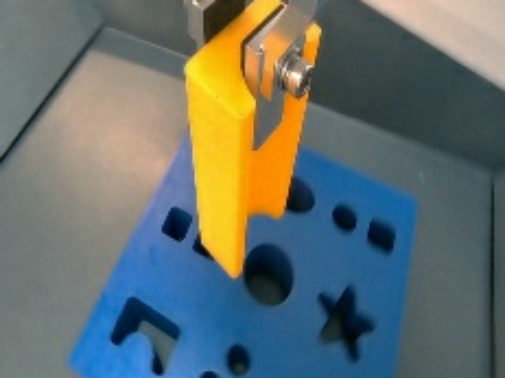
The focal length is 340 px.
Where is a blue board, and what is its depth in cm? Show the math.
Location: (294, 355)
Edge pixels: (107, 285), (399, 323)
Apparent size = √((399 - 107)² + (323 - 285)²) = 294 px
Physical size ≈ 23.9 cm
Depth = focal length · physical size / apparent size = 340 · 23.9 / 294 = 27.6 cm
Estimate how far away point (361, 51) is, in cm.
38.2
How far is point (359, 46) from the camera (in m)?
0.381
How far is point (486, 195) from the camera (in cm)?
37.2
